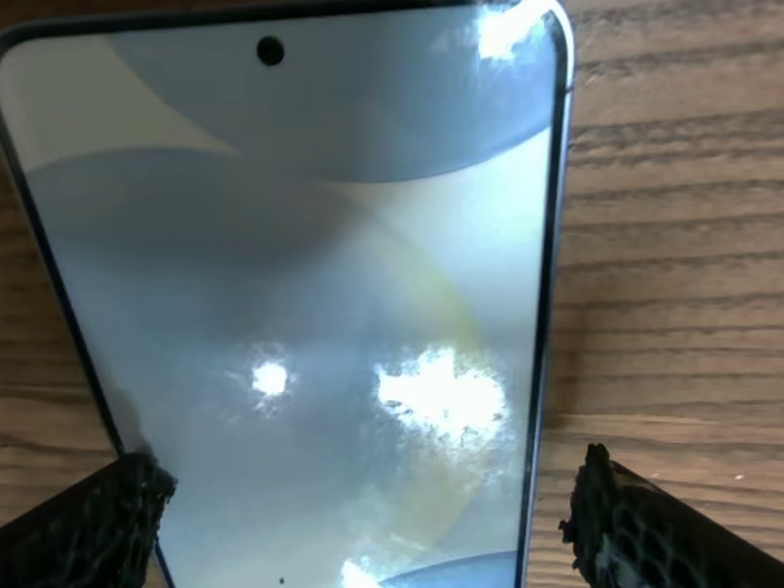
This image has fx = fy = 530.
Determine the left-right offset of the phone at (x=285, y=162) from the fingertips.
left 1.1 cm
